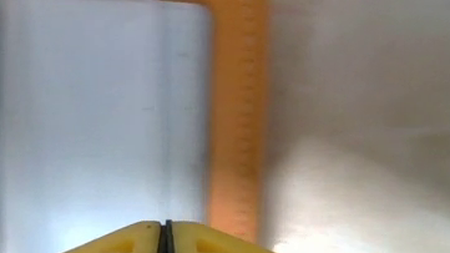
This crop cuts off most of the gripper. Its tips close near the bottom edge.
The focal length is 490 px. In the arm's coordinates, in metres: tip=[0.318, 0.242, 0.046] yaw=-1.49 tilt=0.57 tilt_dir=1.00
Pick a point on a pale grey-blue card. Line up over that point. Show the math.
Pale grey-blue card: at (90, 117)
Going straight down, the gripper lands at: (213, 201)
Error right in the image ~ -0.033 m
Error up in the image ~ 0.017 m
Image right, in the arm's axes = (cos(yaw), sin(yaw)) = (cos(-1.49), sin(-1.49)) = (0.081, -0.997)
Image up, in the arm's axes = (-sin(yaw), cos(yaw)) = (0.997, 0.081)
Move = error right * image right + error up * image up = -0.033 * (0.081, -0.997) + 0.017 * (0.997, 0.081) = (0.014, 0.034) m
Goal = tip + move = (0.318, 0.242) + (0.014, 0.034) = (0.332, 0.276) m
Length of the move = sqrt(0.014**2 + 0.034**2) = 0.037 m
Lined up before moving (within 0.02 m)? 0.037 >= 0.02, so no
